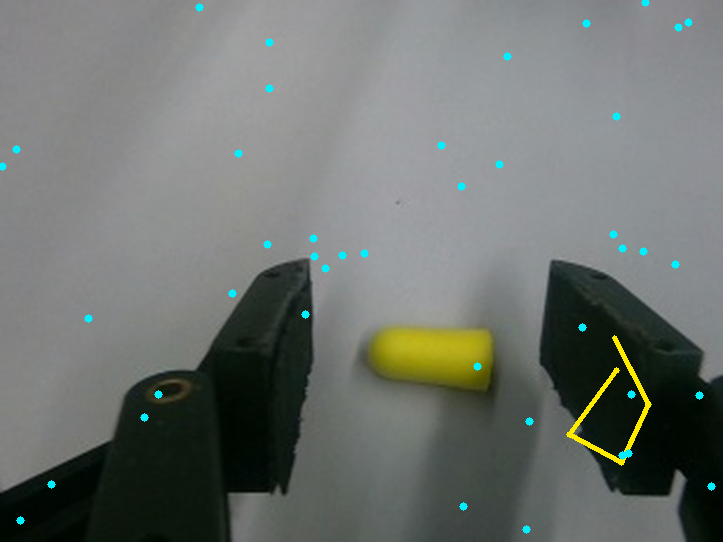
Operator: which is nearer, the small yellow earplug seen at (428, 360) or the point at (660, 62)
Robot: the small yellow earplug seen at (428, 360)
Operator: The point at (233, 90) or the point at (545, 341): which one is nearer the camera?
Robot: the point at (545, 341)
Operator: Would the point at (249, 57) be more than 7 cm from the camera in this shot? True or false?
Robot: true
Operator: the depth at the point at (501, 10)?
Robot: 16.1 cm
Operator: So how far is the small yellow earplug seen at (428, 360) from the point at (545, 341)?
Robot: 2.3 cm
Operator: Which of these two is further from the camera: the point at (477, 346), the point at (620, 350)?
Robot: the point at (477, 346)
